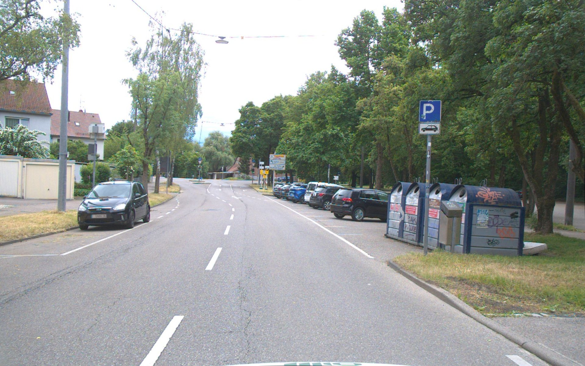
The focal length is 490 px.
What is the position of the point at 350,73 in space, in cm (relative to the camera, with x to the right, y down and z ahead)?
(371, -704, 3411)

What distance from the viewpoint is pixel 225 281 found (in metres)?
7.84

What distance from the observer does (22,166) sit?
3083 centimetres

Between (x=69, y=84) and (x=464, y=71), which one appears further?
(x=69, y=84)

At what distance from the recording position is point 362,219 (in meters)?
22.1

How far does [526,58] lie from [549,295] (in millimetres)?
3964

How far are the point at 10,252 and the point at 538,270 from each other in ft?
36.8

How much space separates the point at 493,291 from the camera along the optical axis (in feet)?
22.8

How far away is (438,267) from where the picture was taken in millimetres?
8182

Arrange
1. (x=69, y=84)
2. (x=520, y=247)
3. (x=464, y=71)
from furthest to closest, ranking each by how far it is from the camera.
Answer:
(x=69, y=84)
(x=464, y=71)
(x=520, y=247)

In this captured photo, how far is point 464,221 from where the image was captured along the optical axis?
1148 centimetres

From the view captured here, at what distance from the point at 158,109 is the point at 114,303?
35531 mm

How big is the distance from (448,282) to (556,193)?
10449mm

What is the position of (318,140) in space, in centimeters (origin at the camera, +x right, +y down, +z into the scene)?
(216, -387, 5070)

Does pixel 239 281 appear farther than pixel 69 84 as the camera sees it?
No

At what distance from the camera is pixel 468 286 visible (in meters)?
7.11

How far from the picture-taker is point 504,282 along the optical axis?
23.0 ft

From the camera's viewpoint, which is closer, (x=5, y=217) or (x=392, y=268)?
(x=392, y=268)

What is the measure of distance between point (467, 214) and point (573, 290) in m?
4.85

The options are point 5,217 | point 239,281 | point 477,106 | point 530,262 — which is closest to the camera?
point 239,281

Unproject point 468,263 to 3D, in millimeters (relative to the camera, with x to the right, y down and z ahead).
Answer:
(3047, 1416, 8770)

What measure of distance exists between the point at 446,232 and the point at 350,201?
11.7m

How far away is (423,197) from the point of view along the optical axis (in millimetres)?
13270
